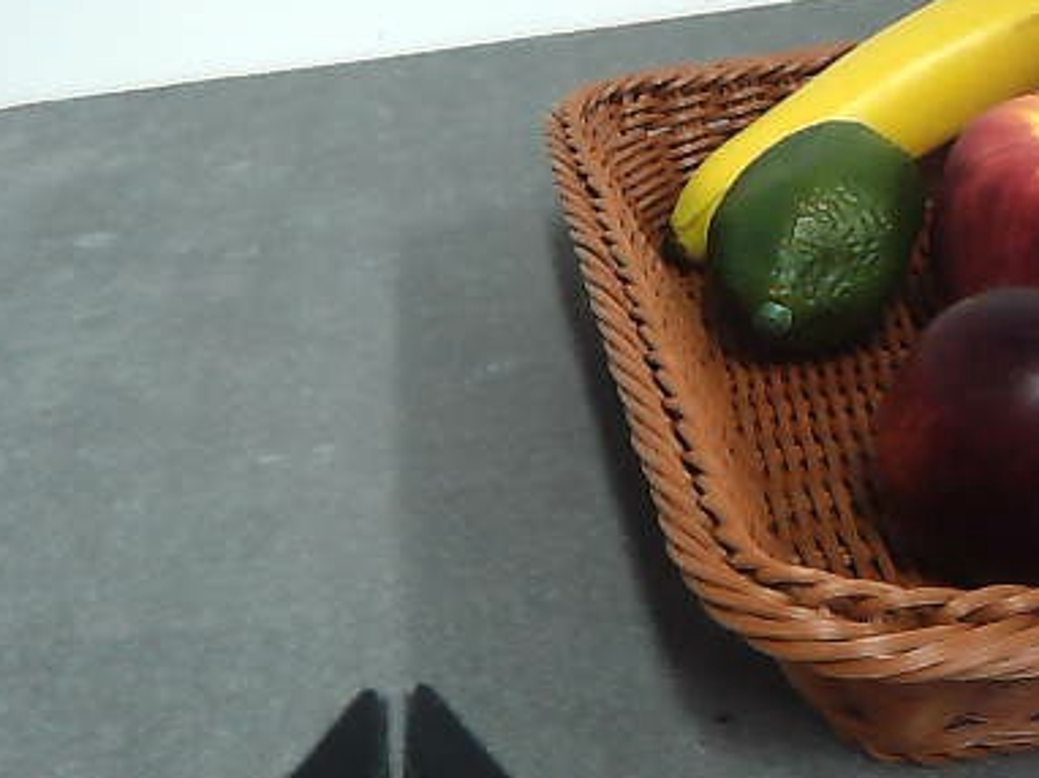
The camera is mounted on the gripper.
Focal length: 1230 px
(1) Could you tell me whether the green fruit at 817,229 would fit into a gap 0.03 meters wide? (yes/no)
Solution: no
(2) which is nearer, the green fruit at 817,229 or the wicker basket at 926,670
Solution: the wicker basket
